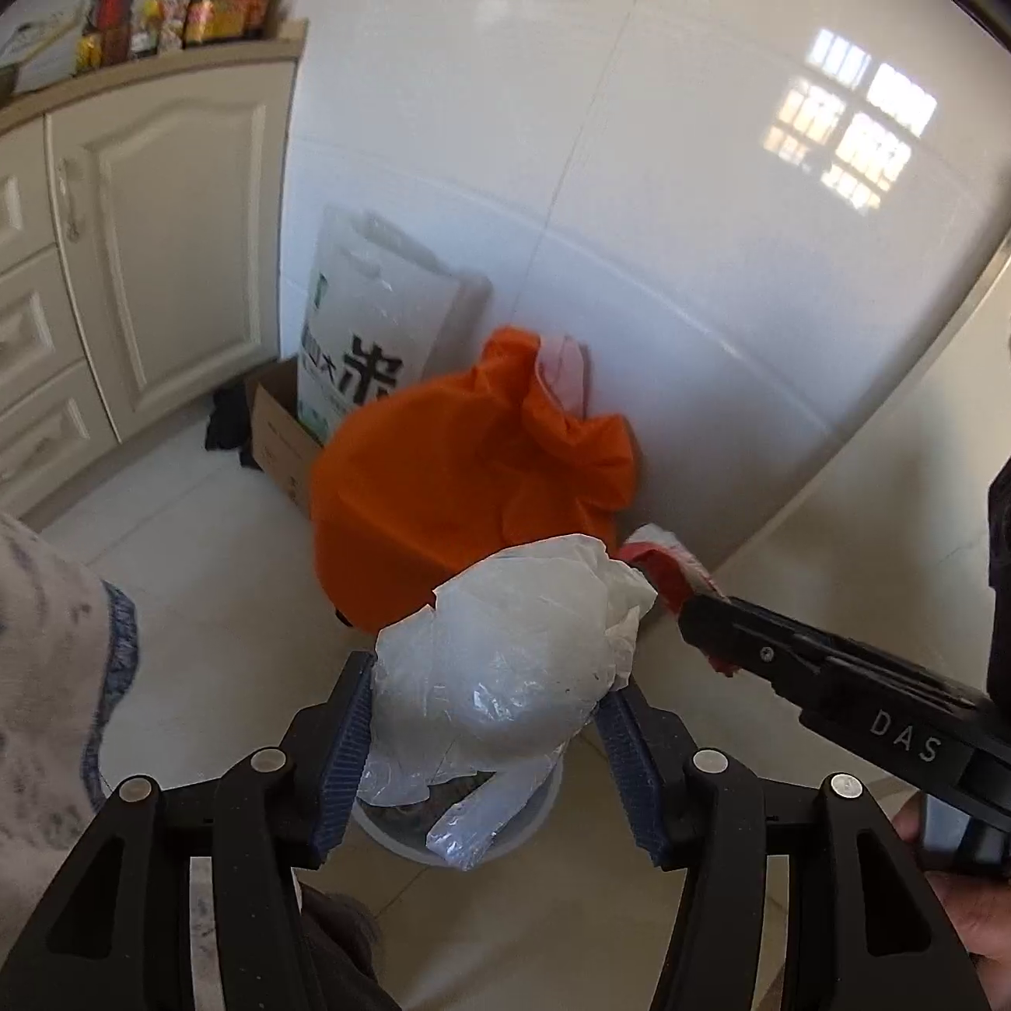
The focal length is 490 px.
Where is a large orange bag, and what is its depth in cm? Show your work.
Pixel: (460, 468)
Endpoints: (313, 524), (621, 417)
Size in the image = sqrt((621 - 313)**2 + (524 - 417)**2) = 326 px
Actual size ~ 35.4 cm
Depth = focal length * actual size / size in the image = 490 * 35.4 / 326 = 53.2 cm
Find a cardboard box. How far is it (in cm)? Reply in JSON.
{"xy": [282, 447], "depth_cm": 78.5}
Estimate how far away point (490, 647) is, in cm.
9.5
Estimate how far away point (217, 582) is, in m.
0.766
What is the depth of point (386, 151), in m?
0.493
